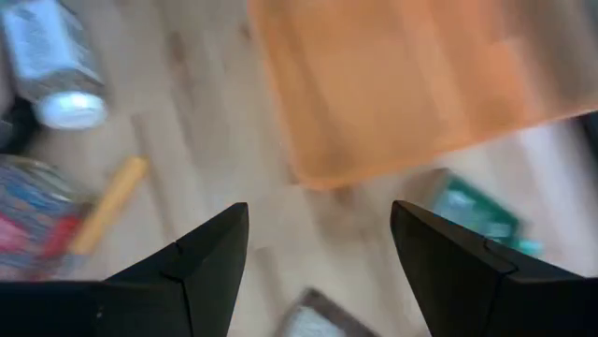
Would a small move of the gripper to the camera's right take it farther from the small green packet seen at [472, 217]? no
With the least rotation, the arm should get the orange bin seen at [392, 84] off the edge of the image. Should the camera yaw left or right? left
